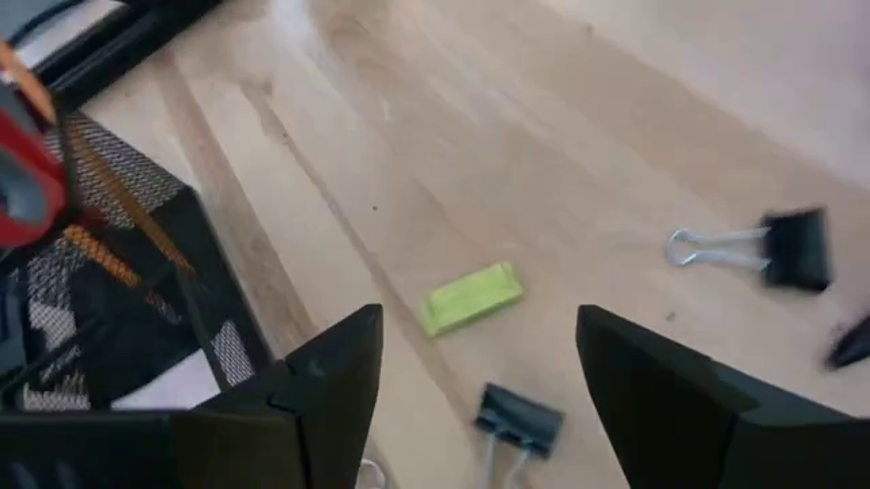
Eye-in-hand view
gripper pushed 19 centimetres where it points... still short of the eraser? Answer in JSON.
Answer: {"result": false}
